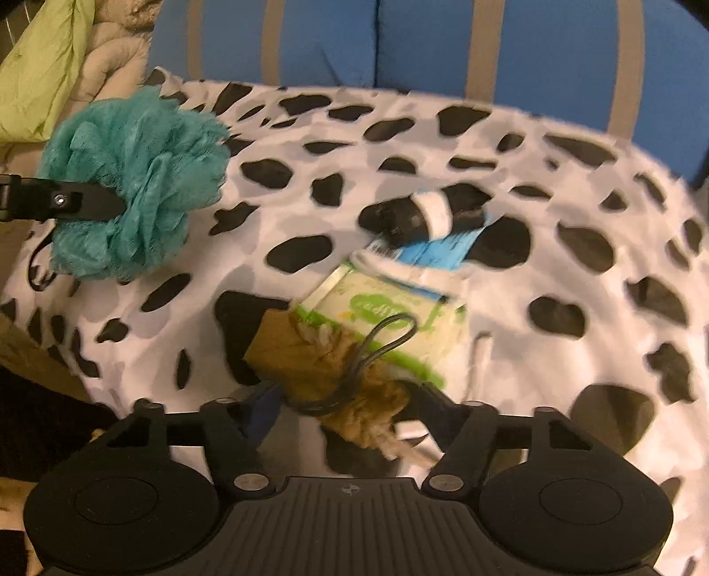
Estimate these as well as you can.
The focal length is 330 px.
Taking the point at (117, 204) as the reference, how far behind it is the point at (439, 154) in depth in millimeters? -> 266 mm
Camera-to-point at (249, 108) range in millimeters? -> 541 mm
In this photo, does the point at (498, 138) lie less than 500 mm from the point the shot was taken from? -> Yes
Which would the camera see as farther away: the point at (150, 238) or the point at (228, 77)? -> The point at (228, 77)
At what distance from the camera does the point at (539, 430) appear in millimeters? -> 74 mm
